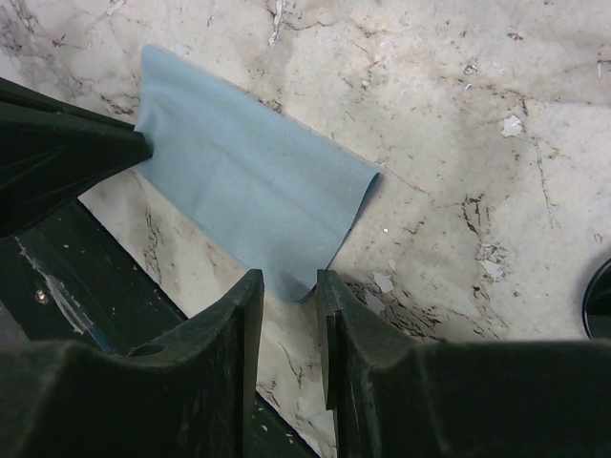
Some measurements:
How far back from the lens is the point at 94,259?
23.4 centimetres
What's the z-distance of the point at 214,156 from the camera?
17.6 centimetres
What depth does the camera see the point at 438,227 at?
13.0 centimetres
I need to know: is the point at 299,402 nearer the camera than the point at 498,292 is?
no
Could you work out the distance between the point at 299,402 and the point at 94,259?
15.7 centimetres
